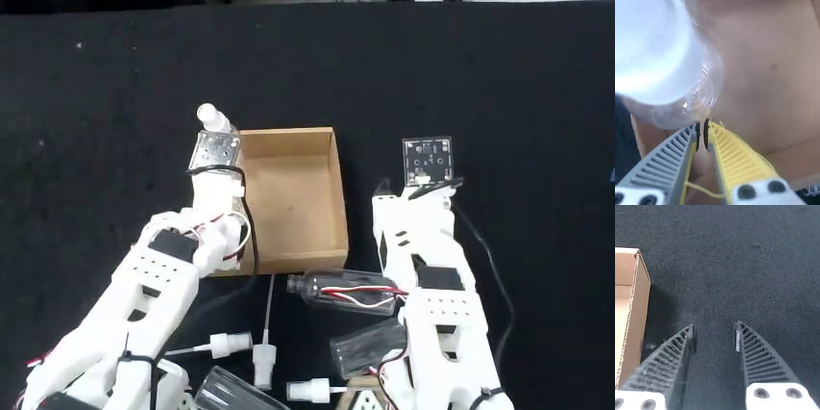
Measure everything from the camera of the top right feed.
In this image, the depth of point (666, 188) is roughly 0.079 m.
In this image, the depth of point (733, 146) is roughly 0.105 m.
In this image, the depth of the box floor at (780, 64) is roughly 0.172 m.
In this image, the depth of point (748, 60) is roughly 0.171 m.
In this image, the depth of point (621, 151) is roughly 0.159 m.
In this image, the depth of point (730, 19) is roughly 0.173 m.
